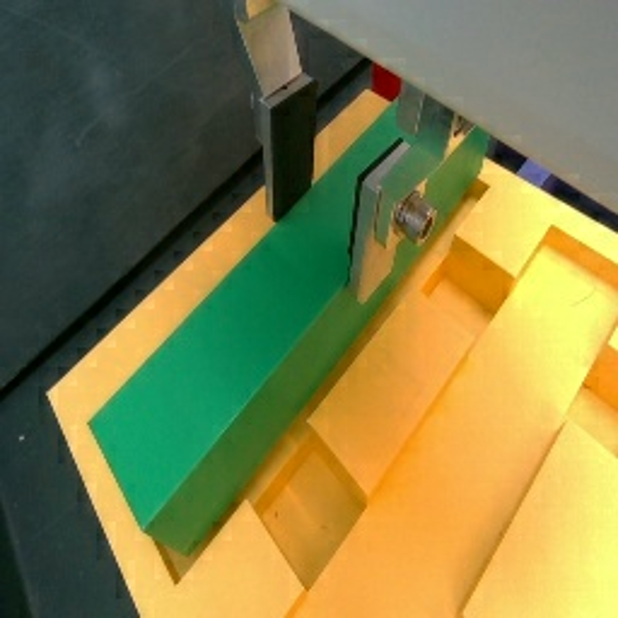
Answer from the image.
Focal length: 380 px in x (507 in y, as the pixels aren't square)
<question>distance from camera to pixel (445, 372)?</question>
<answer>roughly 15.7 centimetres</answer>
<question>What depth does the camera see pixel (411, 512) at?</question>
<answer>roughly 14.4 centimetres</answer>
<question>What's the distance from my viewpoint to pixel (162, 442)?</question>
<answer>roughly 11.5 centimetres</answer>
<question>Tell me if pixel (532, 510) is farther away than pixel (505, 411). (Y/N)</question>
<answer>N</answer>
<question>Tell me the distance from the viewpoint to pixel (525, 319).</question>
<answer>roughly 17.3 centimetres</answer>
<question>Work out how far pixel (331, 486) is from the camera's viewpoint.</question>
<answer>roughly 16.7 centimetres</answer>
